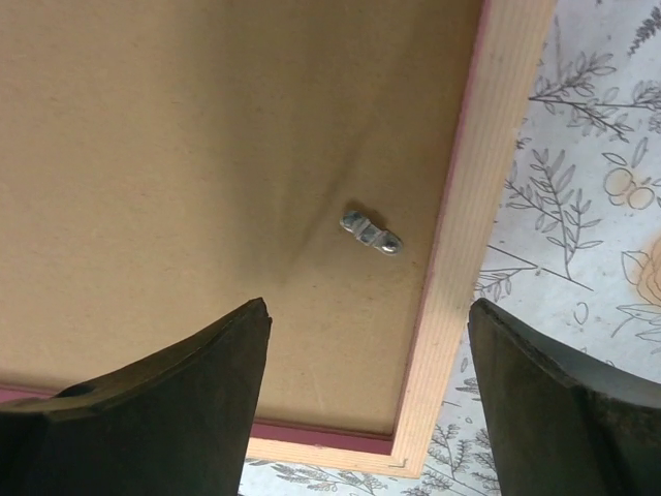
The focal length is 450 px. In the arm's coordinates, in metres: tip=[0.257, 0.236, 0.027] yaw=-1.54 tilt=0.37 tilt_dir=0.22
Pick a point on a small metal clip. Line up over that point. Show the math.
Small metal clip: at (373, 237)
Going straight down, the gripper lands at: (372, 274)
Error right in the image ~ 0.001 m
Error up in the image ~ 0.017 m
Image right, in the arm's axes = (cos(yaw), sin(yaw)) = (cos(-1.54), sin(-1.54)) = (0.031, -1.000)
Image up, in the arm's axes = (-sin(yaw), cos(yaw)) = (1.000, 0.031)
Move = error right * image right + error up * image up = 0.001 * (0.031, -1.000) + 0.017 * (1.000, 0.031) = (0.017, 0.000) m
New position = tip + move = (0.257, 0.236) + (0.017, 0.000) = (0.274, 0.236) m
Distance to move = sqrt(0.017**2 + 0.000**2) = 0.017 m
Lined up before moving (within 0.02 m)? 0.017 < 0.02, so yes
